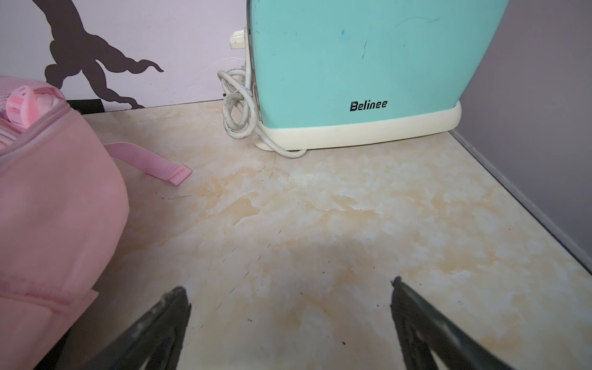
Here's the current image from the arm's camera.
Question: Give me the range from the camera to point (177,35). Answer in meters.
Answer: 0.359 m.

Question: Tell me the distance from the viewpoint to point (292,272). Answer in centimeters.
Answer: 18.1 cm.

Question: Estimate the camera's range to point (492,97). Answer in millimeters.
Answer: 301 mm.

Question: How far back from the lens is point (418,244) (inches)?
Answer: 7.6 in.

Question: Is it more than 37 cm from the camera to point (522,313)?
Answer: No.

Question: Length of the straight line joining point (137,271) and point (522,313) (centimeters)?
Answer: 31.5 cm.

